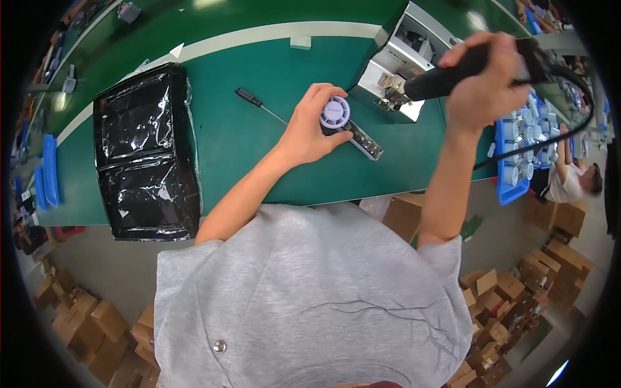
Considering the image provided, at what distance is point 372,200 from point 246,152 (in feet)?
3.19

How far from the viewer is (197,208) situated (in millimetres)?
365

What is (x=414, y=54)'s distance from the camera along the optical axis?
0.693 ft

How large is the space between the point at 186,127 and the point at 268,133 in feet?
0.56

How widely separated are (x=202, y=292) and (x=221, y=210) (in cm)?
16.0

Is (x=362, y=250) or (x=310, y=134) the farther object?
(x=362, y=250)

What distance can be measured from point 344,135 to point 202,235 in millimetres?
304

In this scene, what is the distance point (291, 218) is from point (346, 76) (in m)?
0.28

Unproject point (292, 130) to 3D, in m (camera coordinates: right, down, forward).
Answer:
(-0.034, -0.088, 0.288)

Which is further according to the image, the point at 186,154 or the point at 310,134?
the point at 186,154

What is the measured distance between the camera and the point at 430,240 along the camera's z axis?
11.99 inches

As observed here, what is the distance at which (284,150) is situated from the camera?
29.0cm

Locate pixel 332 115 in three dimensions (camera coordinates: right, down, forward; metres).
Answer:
(0.026, -0.118, 0.304)

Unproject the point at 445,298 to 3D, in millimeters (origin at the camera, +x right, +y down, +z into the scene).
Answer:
(183, 155, 206)

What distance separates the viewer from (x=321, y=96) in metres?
0.28

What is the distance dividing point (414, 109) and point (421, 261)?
254mm

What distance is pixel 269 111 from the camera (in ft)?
1.12

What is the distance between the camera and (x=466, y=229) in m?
1.45

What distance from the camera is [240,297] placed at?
0.608ft

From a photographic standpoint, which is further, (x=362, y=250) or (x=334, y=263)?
(x=362, y=250)

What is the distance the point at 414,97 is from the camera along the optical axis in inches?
8.39
